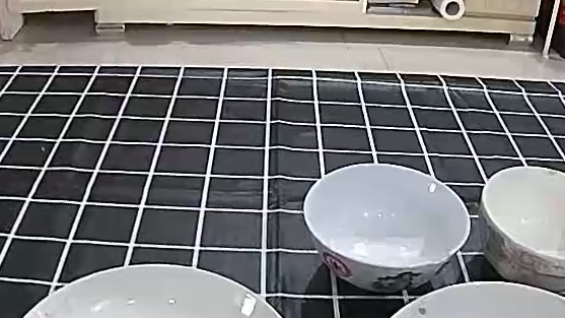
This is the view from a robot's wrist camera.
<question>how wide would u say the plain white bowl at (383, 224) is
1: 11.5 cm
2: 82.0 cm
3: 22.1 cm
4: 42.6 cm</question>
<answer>1</answer>
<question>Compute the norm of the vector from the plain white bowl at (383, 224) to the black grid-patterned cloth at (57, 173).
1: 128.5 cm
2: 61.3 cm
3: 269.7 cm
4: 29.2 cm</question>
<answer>4</answer>
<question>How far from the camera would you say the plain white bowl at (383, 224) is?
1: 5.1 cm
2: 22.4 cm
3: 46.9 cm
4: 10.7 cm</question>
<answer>3</answer>
